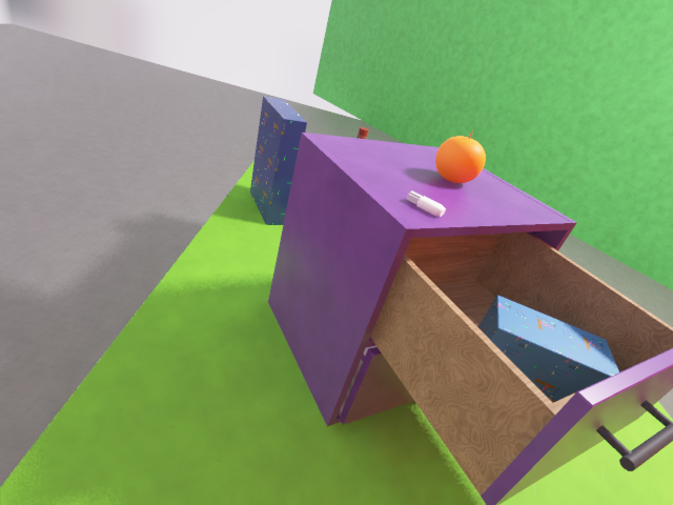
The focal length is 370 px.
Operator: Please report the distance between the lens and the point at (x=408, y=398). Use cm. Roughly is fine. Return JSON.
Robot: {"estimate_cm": 59}
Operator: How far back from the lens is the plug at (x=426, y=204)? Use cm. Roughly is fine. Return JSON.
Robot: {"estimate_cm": 42}
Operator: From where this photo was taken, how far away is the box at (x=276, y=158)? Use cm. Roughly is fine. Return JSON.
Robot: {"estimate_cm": 89}
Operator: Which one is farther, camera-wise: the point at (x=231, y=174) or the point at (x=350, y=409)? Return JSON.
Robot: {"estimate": "point at (x=231, y=174)"}
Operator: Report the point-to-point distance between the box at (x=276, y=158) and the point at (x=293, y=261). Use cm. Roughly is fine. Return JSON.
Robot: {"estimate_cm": 37}
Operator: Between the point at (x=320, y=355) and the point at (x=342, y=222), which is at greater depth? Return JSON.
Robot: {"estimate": "point at (x=320, y=355)"}
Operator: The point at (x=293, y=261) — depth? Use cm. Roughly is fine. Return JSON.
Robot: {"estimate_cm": 61}
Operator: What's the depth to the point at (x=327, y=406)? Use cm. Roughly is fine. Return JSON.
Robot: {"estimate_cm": 54}
